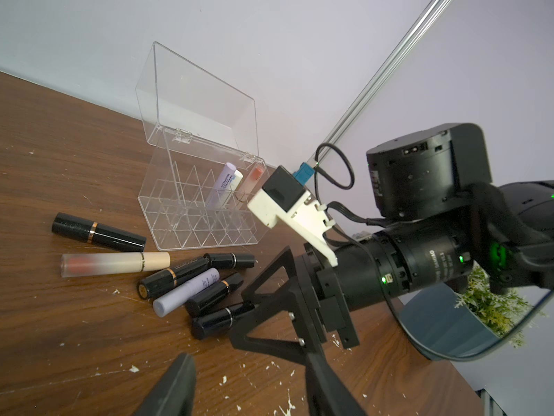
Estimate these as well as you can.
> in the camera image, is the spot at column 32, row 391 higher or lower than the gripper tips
Lower.
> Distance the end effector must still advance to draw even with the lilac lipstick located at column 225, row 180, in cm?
~29.3 centimetres.
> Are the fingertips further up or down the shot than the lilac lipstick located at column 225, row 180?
Down.
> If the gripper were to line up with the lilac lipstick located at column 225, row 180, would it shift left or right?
Left.
